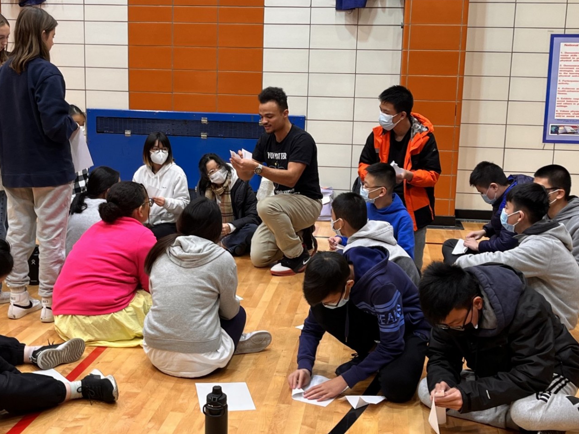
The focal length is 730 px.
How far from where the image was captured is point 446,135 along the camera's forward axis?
278 inches

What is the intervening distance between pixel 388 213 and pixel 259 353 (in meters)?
1.30

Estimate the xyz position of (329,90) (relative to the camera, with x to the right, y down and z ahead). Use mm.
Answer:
(404, -1274, 7364)

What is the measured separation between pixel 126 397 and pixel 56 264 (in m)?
1.32

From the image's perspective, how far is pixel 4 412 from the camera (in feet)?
9.87

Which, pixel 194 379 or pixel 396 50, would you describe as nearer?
pixel 194 379

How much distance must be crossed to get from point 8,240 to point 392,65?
14.2 ft

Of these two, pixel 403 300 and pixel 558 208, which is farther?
pixel 558 208

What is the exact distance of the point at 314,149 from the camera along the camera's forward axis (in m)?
5.26

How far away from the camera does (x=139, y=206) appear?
12.8 ft

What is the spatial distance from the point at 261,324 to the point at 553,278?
1.63 meters

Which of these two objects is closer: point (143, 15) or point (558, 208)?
point (558, 208)

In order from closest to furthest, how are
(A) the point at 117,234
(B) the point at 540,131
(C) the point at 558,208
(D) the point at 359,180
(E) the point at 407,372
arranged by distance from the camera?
(E) the point at 407,372 < (A) the point at 117,234 < (C) the point at 558,208 < (D) the point at 359,180 < (B) the point at 540,131

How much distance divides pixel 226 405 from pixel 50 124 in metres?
2.24

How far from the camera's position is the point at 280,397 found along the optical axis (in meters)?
3.30

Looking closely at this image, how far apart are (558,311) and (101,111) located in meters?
5.28

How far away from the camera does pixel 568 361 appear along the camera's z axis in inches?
114

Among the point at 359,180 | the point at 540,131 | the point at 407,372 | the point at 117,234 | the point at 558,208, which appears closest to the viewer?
the point at 407,372

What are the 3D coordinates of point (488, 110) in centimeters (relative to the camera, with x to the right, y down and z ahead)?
(193, -104, 721)

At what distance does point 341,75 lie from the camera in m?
7.32

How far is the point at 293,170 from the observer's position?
514 cm

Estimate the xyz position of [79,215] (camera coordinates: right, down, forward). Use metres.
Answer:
(-1.35, -0.01, 4.60)

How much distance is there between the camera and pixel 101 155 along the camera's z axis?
755 cm
